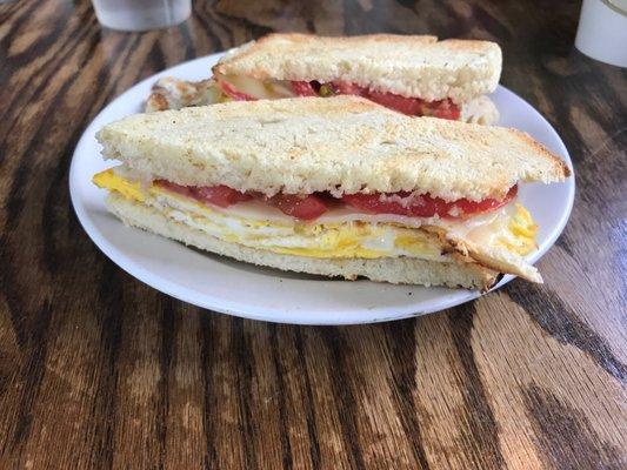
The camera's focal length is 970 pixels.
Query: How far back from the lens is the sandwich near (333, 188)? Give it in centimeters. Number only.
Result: 33.5
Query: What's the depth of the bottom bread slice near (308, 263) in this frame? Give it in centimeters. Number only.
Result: 34.0
